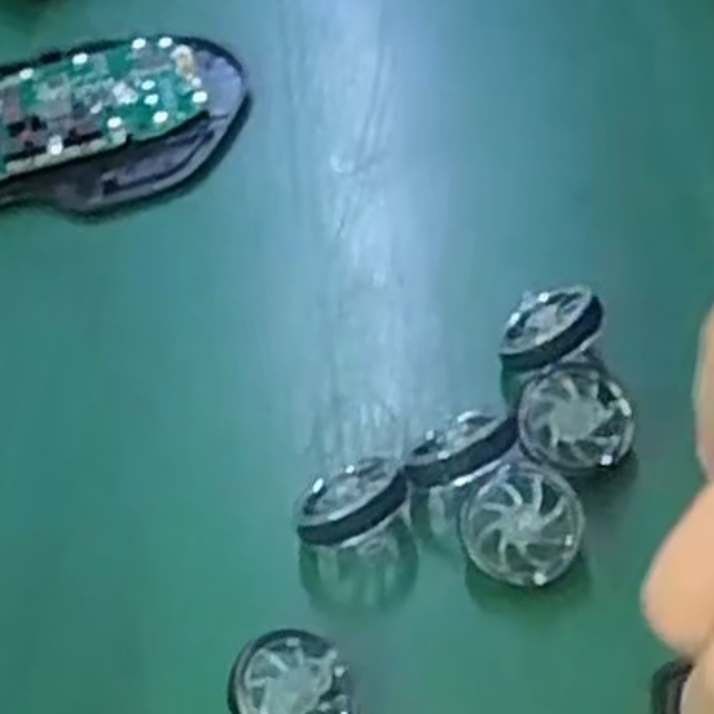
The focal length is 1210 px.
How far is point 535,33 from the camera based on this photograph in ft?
1.452

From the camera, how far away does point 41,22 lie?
0.429 meters

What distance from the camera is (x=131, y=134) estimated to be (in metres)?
0.358

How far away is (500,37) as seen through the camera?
44.7cm

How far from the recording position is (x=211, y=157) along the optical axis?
0.359 meters

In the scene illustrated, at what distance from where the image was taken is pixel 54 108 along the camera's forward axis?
0.369 meters

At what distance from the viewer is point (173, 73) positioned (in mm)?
373

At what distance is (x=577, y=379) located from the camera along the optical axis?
274mm
